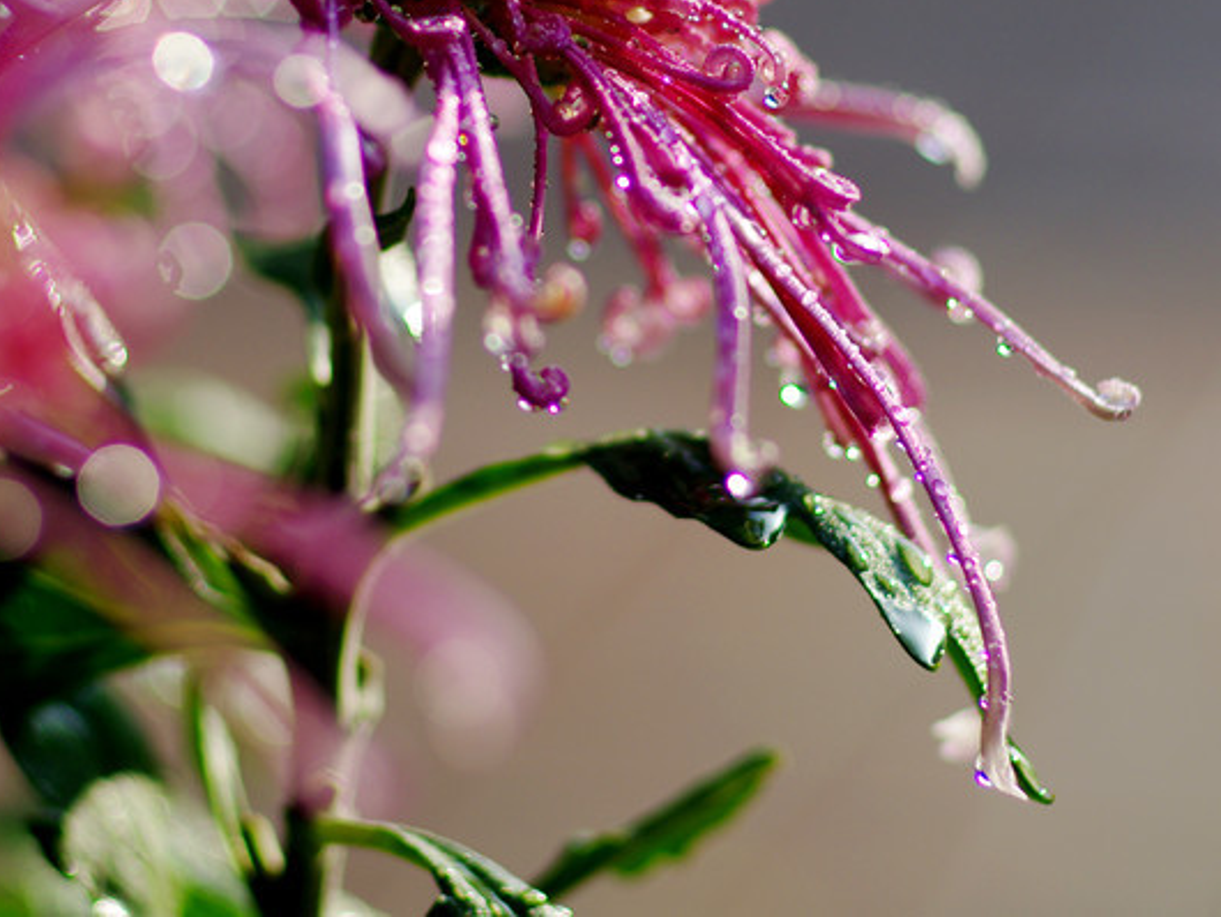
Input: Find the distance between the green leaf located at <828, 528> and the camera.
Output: The camera is 17.3 cm from the green leaf located at <828, 528>.
